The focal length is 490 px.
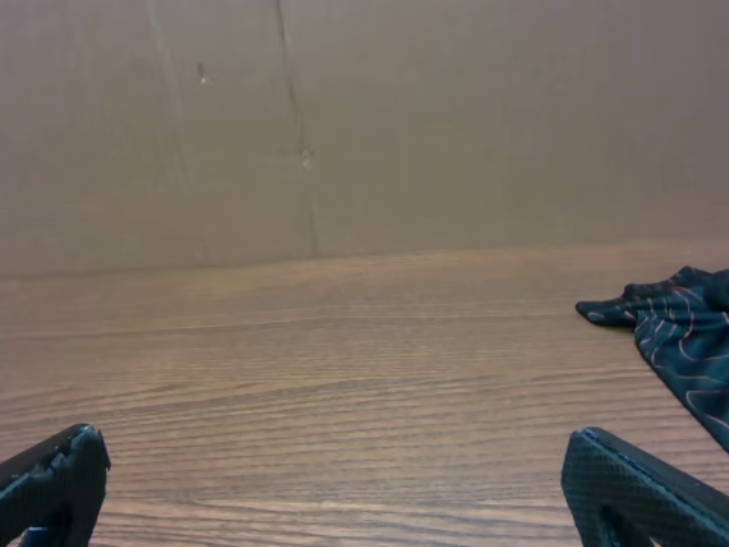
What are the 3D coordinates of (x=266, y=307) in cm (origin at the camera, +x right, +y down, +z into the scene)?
(-10.8, 3.7, 53.7)

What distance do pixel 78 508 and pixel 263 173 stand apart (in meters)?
0.55

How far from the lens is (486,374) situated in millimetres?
402

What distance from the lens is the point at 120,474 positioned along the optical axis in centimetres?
33.6

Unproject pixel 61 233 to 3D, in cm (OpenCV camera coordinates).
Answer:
(-41.6, -5.5, 64.9)

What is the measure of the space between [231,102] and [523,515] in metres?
0.50

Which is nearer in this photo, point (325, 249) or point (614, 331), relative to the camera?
point (614, 331)

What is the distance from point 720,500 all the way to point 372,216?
1.834ft

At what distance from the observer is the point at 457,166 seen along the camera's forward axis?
1.914 feet

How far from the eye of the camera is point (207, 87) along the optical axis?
55.5 cm

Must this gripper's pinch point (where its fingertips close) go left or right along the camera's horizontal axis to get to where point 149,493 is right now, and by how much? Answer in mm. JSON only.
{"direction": "left", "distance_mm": 137}

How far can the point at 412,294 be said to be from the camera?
53.5 cm

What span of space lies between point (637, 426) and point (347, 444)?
0.20 metres

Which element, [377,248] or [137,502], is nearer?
[137,502]

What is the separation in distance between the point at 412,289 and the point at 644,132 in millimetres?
309

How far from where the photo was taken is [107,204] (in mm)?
625

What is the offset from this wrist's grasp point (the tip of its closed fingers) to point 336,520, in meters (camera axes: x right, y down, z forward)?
(-0.011, 0.112, 0.197)

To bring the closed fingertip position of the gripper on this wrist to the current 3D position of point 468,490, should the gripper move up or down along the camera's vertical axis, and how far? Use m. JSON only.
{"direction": "down", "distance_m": 0.097}

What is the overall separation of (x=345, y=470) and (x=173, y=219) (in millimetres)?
435

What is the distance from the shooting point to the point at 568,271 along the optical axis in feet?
1.80

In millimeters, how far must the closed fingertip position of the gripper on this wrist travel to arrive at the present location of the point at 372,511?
228

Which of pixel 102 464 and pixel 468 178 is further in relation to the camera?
pixel 468 178

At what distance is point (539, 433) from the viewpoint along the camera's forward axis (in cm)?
34.1

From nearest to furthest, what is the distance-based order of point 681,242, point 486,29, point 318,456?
point 318,456
point 486,29
point 681,242

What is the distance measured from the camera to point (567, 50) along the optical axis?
52.5cm

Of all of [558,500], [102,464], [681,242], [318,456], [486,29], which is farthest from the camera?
[681,242]

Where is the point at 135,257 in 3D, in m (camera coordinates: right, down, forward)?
(-0.315, -0.022, 0.659)
